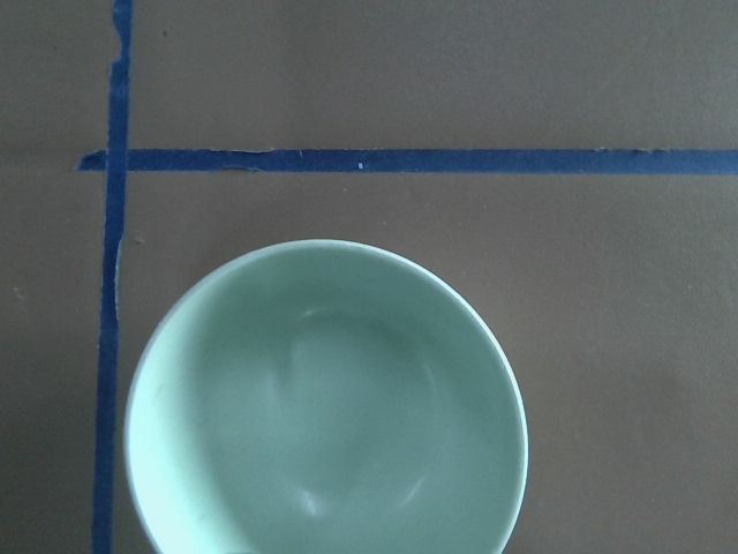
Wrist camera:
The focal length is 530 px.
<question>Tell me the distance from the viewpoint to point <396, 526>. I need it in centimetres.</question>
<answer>21.6 cm</answer>
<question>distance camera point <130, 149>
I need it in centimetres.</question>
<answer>24.4 cm</answer>
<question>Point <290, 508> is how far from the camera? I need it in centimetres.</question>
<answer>22.5 cm</answer>
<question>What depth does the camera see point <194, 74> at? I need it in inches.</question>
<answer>9.5 in</answer>
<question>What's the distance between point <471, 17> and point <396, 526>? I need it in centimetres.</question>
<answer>21.5 cm</answer>
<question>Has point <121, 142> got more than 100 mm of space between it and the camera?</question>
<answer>Yes</answer>
